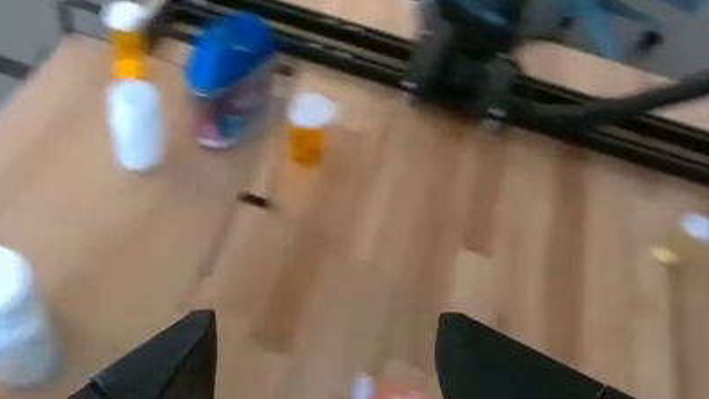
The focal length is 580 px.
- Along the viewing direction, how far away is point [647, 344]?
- roughly 59 centimetres
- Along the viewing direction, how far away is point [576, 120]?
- roughly 72 centimetres
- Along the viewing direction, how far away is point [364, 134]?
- roughly 68 centimetres
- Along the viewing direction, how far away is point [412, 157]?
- roughly 68 centimetres
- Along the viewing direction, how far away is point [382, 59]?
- roughly 75 centimetres
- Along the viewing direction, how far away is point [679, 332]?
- roughly 61 centimetres
